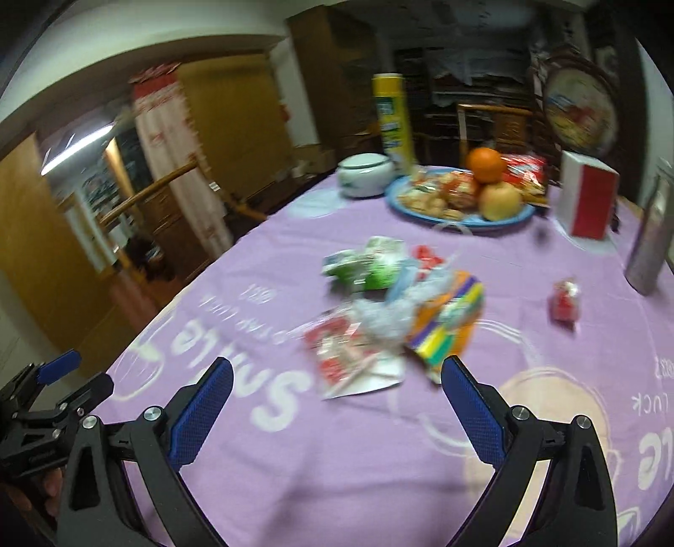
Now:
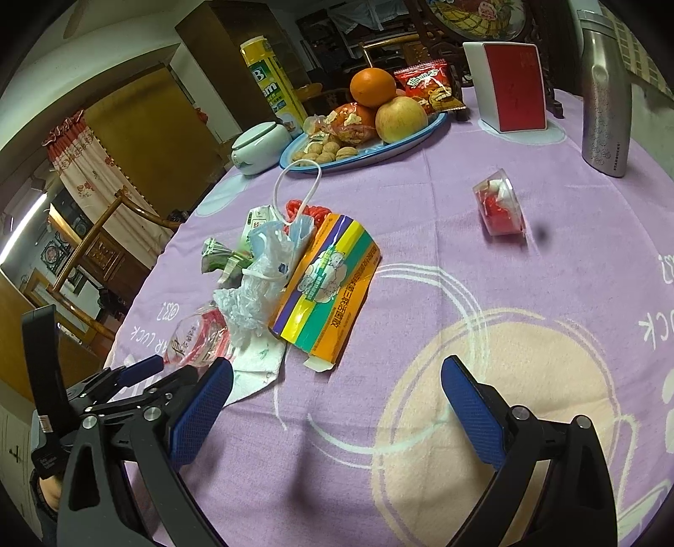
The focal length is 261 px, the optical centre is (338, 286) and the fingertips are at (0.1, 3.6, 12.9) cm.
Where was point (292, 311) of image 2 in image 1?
[428, 335]
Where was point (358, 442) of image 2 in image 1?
[457, 438]
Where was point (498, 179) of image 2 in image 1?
[571, 282]
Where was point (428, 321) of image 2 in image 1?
[510, 365]
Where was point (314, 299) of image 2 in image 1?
[446, 330]
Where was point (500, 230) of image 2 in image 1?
[562, 317]
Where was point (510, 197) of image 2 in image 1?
[576, 297]
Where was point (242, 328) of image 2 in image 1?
[379, 337]
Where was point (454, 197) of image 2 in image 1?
[535, 283]
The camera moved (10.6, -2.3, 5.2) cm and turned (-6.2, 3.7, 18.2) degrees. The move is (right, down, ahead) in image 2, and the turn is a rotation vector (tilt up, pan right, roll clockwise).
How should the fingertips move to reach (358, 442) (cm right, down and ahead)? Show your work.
Match in image 1: (457, 438)
Lens distortion: too large to triangulate
Depth ≈ 13.6 cm
Right of the camera ≈ 1.2 cm
Down from the camera ≈ 9.4 cm
Offset = (right, down, depth) - fingertips = (1.2, 9.4, 13.6) - (0.1, 3.6, 12.9) = (1.1, 5.8, 0.7) cm
Would closing now pinch that exact spot? no
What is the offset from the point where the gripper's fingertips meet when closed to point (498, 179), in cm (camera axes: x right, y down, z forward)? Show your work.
Match in image 1: (571, 282)
Lens distortion: too large to triangulate
Depth ≈ 15.6 cm
Right of the camera ≈ 12.0 cm
Down from the camera ≈ -8.1 cm
Offset = (right, down, depth) - fingertips = (12.0, -8.1, 15.6) - (0.1, 3.6, 12.9) = (11.9, -11.7, 2.7) cm
Would closing now pinch that exact spot? no
